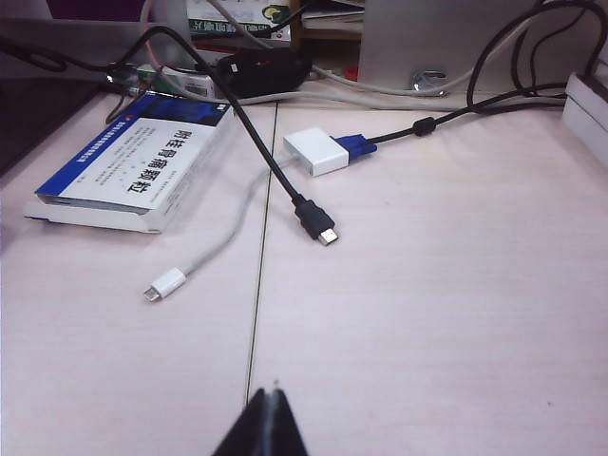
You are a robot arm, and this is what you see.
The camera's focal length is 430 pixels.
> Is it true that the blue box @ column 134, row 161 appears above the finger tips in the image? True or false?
True.
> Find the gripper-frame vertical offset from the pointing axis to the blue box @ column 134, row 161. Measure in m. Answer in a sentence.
The gripper's vertical error to the blue box @ column 134, row 161, expressed in its own frame, is 0.046 metres down.
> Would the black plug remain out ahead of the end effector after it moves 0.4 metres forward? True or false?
False
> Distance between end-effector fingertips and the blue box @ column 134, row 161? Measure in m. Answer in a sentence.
Distance from the claw tips to the blue box is estimated at 0.314 metres.
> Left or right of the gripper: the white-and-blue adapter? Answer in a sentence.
Measured against the claw, the white-and-blue adapter lies right.
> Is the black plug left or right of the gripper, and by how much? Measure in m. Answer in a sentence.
The left-right offset of the black plug with respect to the end effector is 0.012 metres to the right.
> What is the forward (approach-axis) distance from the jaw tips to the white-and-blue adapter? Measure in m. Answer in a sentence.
To be level with the white-and-blue adapter, the gripper must still advance 0.321 metres.
